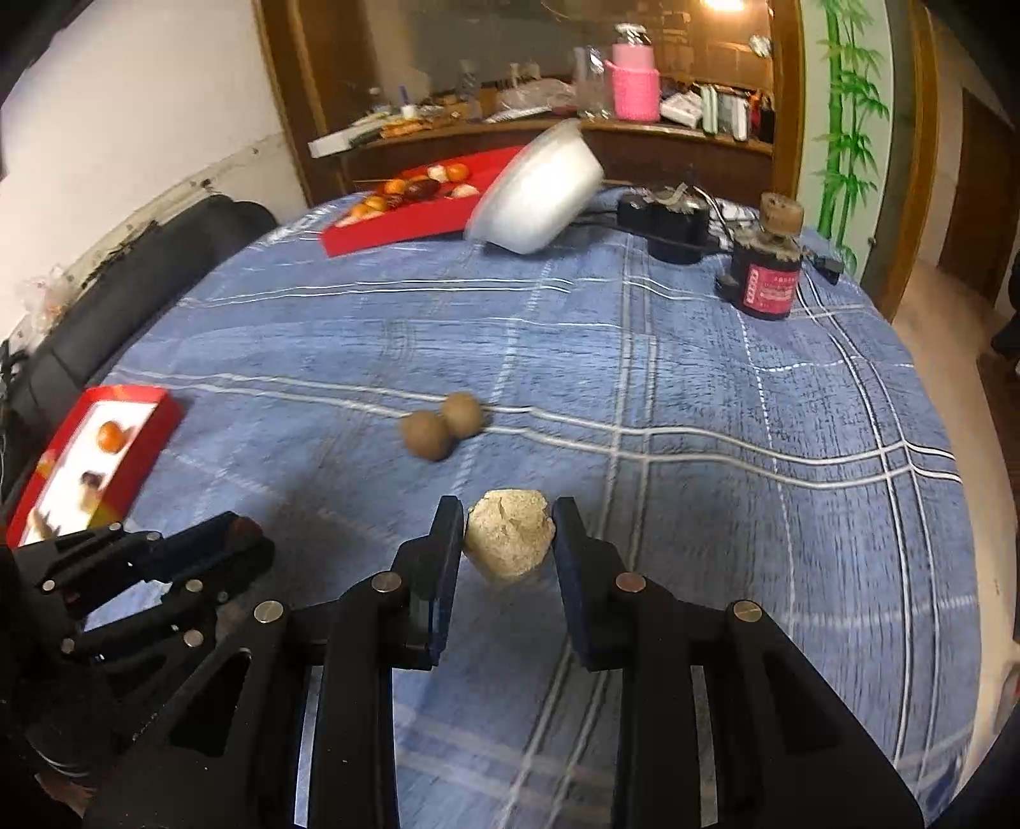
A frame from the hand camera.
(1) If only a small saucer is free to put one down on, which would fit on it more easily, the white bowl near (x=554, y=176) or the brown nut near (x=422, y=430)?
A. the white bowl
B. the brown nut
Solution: B
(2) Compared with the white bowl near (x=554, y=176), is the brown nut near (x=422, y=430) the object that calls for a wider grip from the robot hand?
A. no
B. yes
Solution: A
